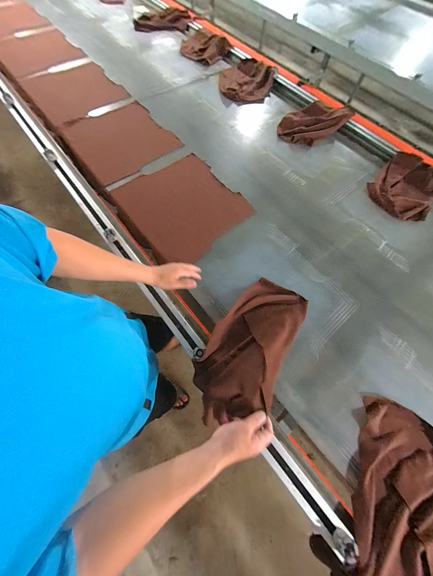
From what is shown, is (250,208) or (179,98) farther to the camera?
(179,98)

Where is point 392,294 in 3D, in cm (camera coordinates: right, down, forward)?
(61.2, 2.2, 71.4)

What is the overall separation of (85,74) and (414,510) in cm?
225.8

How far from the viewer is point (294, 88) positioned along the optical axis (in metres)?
1.171

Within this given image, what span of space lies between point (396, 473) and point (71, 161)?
64.39 inches

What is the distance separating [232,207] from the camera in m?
0.844

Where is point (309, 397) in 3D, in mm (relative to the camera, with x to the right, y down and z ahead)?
(261, 309, 580)

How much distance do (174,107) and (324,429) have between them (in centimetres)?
159.8

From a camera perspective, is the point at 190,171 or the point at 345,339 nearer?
the point at 345,339

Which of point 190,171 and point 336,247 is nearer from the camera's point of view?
point 336,247

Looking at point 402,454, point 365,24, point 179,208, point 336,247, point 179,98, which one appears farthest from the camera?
point 365,24

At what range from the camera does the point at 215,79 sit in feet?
4.052

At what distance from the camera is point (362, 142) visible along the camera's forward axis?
3.307 ft

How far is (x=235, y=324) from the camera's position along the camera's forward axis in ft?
2.144

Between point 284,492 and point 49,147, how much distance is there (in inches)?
84.00

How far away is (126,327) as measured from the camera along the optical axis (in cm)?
44.7

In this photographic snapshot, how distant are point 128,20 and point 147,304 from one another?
89.99 inches

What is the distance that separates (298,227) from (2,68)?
2.265 m

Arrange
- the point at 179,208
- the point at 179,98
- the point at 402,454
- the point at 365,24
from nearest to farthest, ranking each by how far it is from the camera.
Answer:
1. the point at 402,454
2. the point at 179,208
3. the point at 179,98
4. the point at 365,24

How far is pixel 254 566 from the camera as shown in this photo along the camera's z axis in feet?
3.022

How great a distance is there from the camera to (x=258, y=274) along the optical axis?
0.727 metres

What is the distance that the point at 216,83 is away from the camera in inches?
47.66

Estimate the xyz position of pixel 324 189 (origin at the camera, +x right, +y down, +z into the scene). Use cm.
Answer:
(47.0, -42.6, 89.1)
